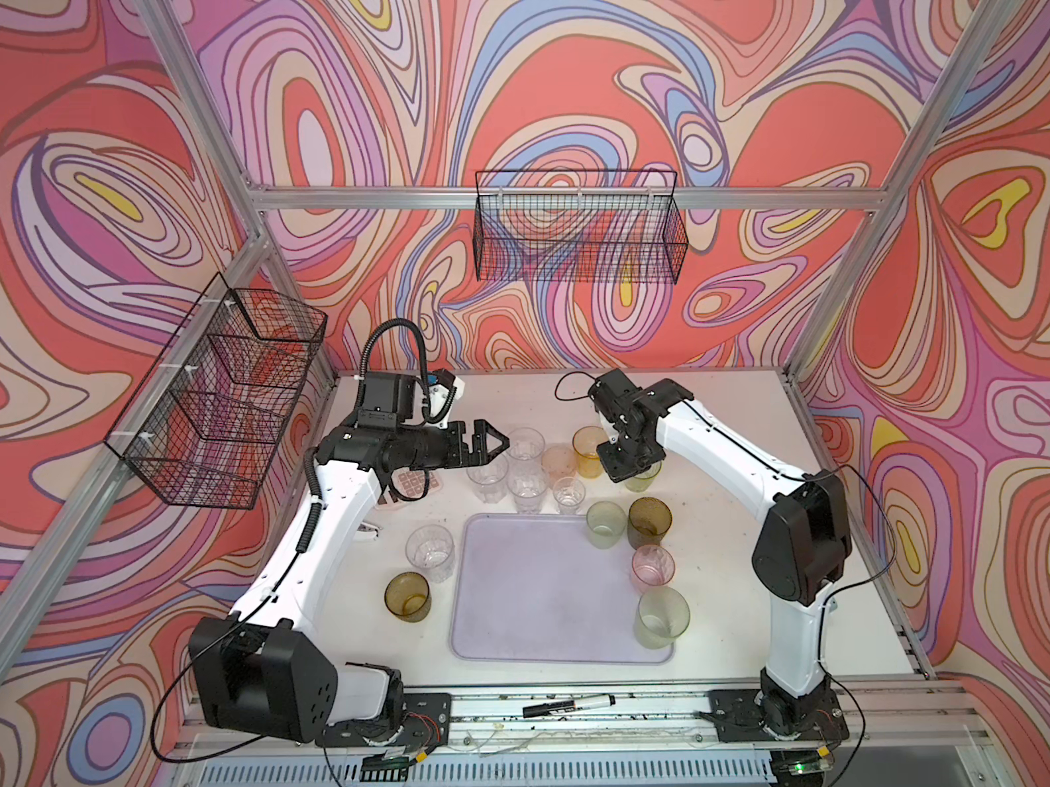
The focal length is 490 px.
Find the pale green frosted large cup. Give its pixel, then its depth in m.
(662, 614), 0.837 m
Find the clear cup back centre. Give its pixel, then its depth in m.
(525, 444), 1.048 m
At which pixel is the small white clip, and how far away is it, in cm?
(368, 532), 93.5 cm
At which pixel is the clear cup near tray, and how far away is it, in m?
(430, 548), 0.916 m
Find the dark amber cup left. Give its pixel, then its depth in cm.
(408, 596), 85.7 cm
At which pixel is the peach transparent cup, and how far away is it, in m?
(558, 461), 1.006 m
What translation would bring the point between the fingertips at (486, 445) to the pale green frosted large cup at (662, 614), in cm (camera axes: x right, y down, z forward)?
29.8, 29.4, 5.3
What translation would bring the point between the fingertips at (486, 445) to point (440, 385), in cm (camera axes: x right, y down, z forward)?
-5.8, -9.2, -7.5
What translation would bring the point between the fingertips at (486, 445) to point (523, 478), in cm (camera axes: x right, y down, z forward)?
5.2, 7.9, 21.1
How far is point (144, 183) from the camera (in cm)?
69.0
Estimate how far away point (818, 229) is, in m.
0.98
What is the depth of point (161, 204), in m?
0.72
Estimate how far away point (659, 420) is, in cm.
62.7
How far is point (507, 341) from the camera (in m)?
1.21
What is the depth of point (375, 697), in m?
0.62
